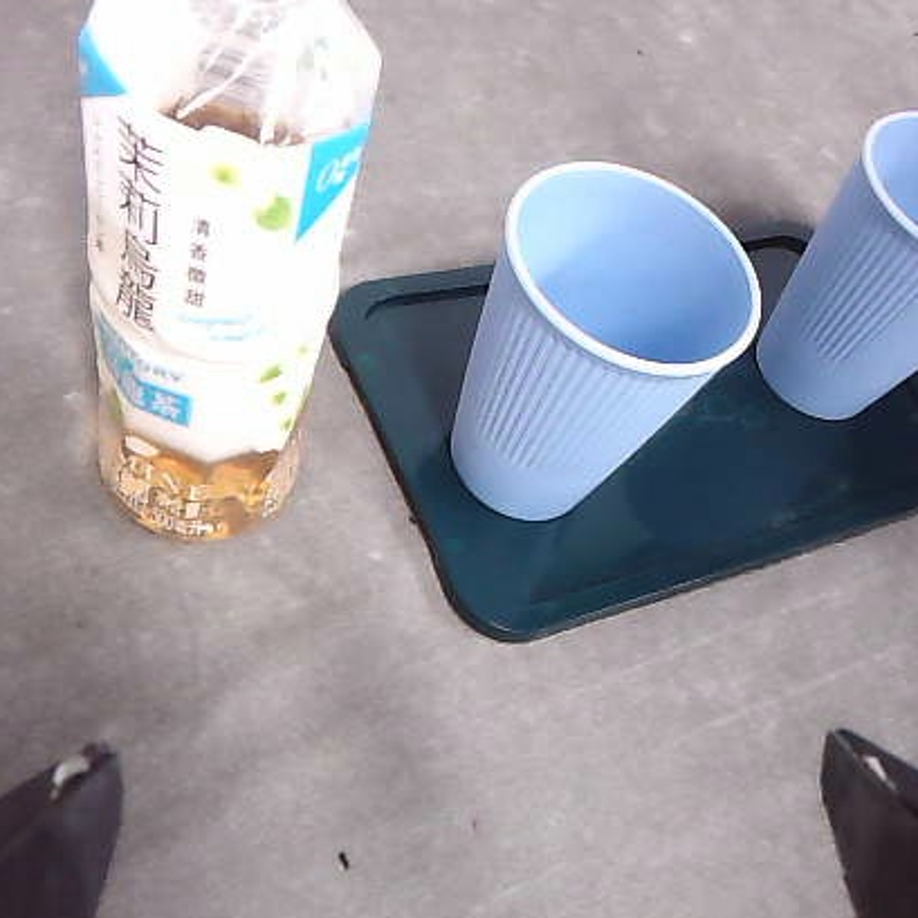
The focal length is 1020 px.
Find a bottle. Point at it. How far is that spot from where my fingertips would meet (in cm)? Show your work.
Where the fingertips would meet: pixel (483, 766), depth: about 12.3 cm
Bottle: pixel (230, 93), depth: about 21.0 cm
Forward = object depth - fingertip depth = 21.0 - 12.3 = 8.7 cm
Right of the fingertips: about -5.1 cm
Down from the fingertips: about -11.8 cm
Straight-line distance = sqrt(forward^2 + right^2 + down^2) = sqrt(8.7^2 + (-5.1)^2 + (-11.8)^2) = 15.5 cm
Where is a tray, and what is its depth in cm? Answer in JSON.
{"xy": [744, 485], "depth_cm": 42.2}
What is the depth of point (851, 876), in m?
0.11
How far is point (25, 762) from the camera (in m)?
0.29
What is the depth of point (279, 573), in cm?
34.7
